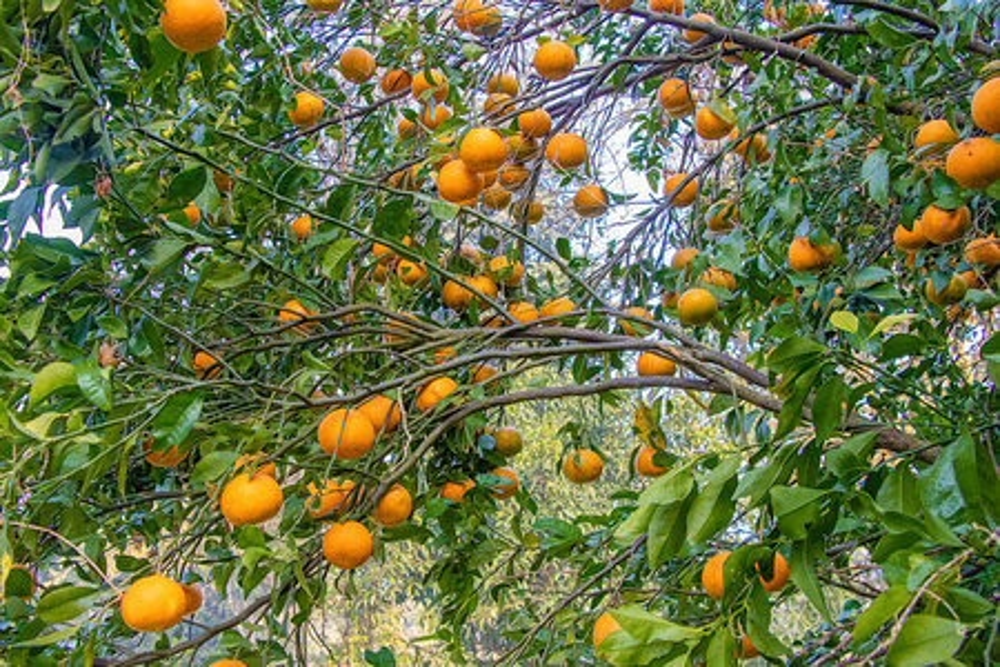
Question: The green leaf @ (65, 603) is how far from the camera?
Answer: About 113.7 cm.

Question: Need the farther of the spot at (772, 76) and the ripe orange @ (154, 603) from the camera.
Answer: The spot at (772, 76).

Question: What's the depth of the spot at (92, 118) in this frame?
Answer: About 111.0 cm.

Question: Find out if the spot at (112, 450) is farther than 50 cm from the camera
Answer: Yes.

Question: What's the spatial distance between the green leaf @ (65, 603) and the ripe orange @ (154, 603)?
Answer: About 9.8 cm.

